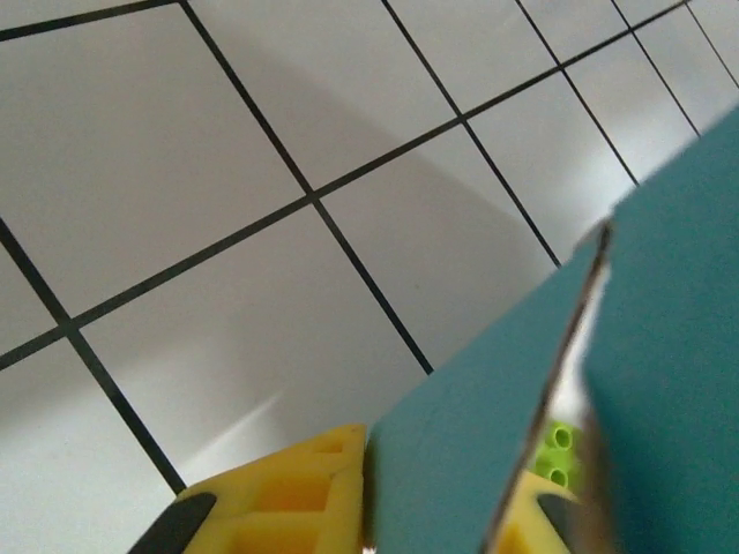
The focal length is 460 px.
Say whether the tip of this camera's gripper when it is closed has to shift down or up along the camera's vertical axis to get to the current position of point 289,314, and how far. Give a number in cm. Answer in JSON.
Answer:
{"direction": "up", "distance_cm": 2.1}

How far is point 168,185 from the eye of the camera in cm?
16.8

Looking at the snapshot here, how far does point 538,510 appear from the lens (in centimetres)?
6.0

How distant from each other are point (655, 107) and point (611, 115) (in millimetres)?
54

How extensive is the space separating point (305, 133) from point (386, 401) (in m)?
0.118

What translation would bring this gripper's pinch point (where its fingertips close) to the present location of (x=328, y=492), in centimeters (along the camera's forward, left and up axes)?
(-2.8, 0.7, 0.3)

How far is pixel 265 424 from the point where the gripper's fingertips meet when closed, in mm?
79

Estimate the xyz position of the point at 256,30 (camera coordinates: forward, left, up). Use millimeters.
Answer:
(200, 49, 110)

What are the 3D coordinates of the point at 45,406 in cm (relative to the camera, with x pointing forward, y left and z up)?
(13.7, 9.7, -3.8)

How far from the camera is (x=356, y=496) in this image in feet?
0.209

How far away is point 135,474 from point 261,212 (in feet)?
0.329

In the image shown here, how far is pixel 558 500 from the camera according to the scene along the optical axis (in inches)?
2.47

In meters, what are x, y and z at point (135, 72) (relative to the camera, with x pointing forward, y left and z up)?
(0.173, 0.089, 0.079)

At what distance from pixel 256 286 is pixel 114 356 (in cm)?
5.2

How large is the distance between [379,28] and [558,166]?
0.410ft

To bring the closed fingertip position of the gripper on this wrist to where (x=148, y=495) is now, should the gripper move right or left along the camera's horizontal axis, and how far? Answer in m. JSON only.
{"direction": "left", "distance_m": 0.070}

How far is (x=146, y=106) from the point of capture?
172 millimetres

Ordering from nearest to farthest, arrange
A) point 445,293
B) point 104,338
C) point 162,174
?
point 104,338
point 162,174
point 445,293

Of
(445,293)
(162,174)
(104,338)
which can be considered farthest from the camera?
(445,293)

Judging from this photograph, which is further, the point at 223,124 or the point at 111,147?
the point at 223,124

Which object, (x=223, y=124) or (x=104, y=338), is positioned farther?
(x=223, y=124)

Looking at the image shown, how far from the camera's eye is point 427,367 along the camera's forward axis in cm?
19.4

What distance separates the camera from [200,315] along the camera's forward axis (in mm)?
161

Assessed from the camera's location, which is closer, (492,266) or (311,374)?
(311,374)

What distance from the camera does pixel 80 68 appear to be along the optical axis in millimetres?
165

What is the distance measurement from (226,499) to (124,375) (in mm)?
104

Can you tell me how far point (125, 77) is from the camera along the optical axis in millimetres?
171
